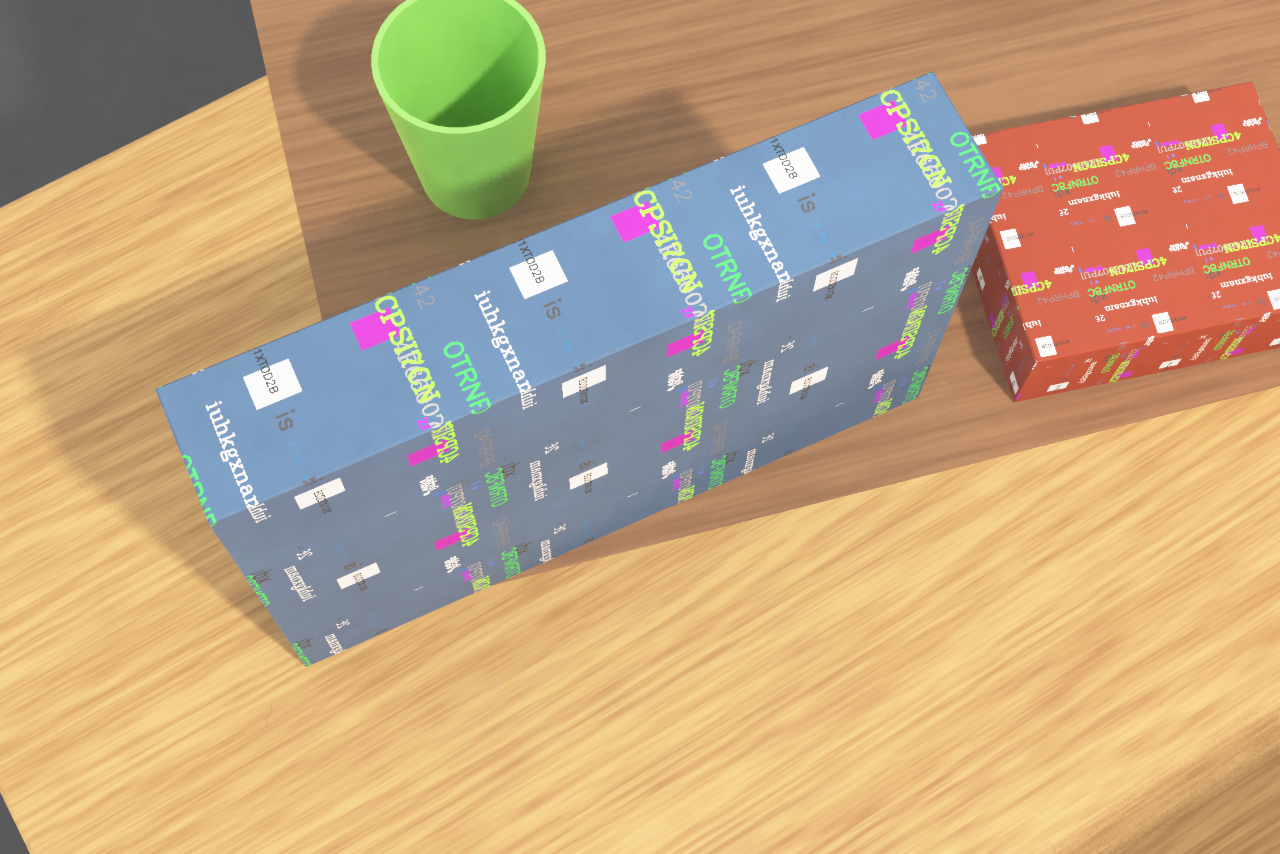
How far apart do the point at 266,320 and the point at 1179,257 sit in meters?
0.427

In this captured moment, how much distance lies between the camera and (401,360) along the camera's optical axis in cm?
63.8

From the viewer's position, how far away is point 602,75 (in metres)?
0.918

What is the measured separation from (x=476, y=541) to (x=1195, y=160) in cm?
38.1

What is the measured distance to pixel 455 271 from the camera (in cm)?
65.0

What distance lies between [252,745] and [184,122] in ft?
1.040

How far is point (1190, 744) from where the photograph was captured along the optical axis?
80.0 cm

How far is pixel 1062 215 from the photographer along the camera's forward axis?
837 millimetres

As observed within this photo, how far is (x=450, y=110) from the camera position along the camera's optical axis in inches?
34.97

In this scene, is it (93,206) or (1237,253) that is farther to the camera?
(93,206)

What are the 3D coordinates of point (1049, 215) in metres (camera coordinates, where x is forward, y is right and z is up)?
(0.837, 0.188, 0.097)

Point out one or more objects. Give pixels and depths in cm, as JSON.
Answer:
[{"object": "box", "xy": [588, 370], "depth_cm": 64.4}]

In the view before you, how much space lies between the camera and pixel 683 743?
0.798 metres

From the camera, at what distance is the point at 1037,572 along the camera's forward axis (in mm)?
827

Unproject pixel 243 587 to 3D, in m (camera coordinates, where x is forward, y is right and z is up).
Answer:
(0.821, -0.179, -0.072)

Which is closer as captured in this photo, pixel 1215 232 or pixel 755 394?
pixel 755 394

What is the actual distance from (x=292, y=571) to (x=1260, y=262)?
0.456m

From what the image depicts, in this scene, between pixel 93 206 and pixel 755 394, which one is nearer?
pixel 755 394
